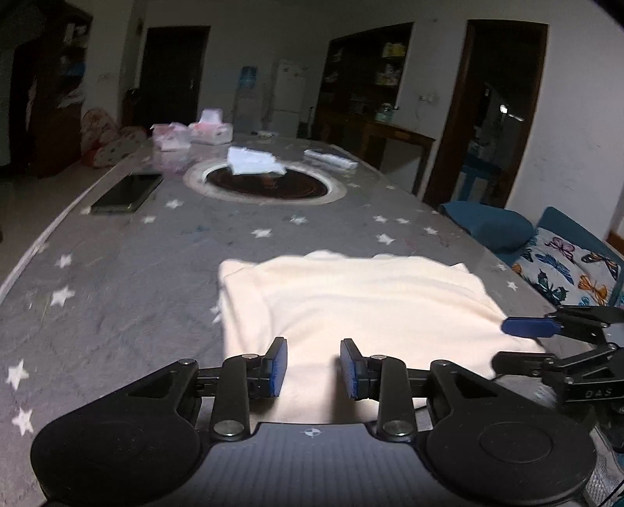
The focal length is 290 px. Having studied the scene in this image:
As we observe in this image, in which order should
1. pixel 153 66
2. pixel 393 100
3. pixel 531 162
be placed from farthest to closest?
1. pixel 153 66
2. pixel 393 100
3. pixel 531 162

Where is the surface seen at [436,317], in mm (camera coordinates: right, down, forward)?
(103, 36, 228)

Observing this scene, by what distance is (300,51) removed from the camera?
3751mm

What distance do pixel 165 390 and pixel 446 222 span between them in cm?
56.1

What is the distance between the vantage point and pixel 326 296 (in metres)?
0.224

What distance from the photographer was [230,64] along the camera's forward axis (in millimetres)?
3586

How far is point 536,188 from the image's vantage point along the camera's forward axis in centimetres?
145.3

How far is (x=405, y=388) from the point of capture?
79mm

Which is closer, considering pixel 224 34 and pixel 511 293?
pixel 511 293

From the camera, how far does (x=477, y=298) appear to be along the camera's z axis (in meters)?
0.259

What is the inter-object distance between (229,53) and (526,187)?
447.1cm

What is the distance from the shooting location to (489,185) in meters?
2.938

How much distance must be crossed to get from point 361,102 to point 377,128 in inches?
71.59

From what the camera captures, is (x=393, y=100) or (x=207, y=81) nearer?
(x=393, y=100)

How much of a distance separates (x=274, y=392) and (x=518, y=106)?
4.264 meters

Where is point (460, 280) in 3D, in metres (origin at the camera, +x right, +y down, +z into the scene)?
(0.157, 0.007, 0.285)

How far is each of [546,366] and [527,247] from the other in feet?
5.008

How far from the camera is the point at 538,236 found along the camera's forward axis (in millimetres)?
1289

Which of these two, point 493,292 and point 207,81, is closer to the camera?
point 493,292

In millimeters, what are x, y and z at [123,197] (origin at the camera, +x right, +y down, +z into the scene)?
(-281, -113, 349)

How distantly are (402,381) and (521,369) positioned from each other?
0.156m

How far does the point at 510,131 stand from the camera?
2.834m

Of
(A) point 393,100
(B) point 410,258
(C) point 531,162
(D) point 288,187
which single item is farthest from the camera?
(A) point 393,100
